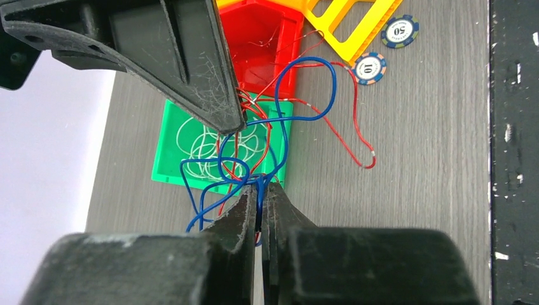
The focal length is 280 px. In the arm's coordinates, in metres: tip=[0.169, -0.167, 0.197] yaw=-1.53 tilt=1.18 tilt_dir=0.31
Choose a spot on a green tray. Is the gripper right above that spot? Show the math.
Green tray: at (168, 168)
Going straight down, the gripper lands at: (358, 201)
Error right in the picture ≈ -0.244 m
Error up in the picture ≈ 0.050 m
Picture right, in the arm's axes = (cos(yaw), sin(yaw)) = (cos(-1.53), sin(-1.53)) = (0.041, -0.999)
Picture up, in the arm's axes = (-sin(yaw), cos(yaw)) = (0.999, 0.041)
Move = error right × picture right + error up × picture up = -0.244 × (0.041, -0.999) + 0.050 × (0.999, 0.041) = (0.040, 0.246) m
Goal = tip + move = (0.169, -0.167) + (0.040, 0.246) = (0.209, 0.079) m
Length of the move = √(0.040² + 0.246²) = 0.249 m
Lined up (within 0.02 m)? 0.249 ≥ 0.02, so no
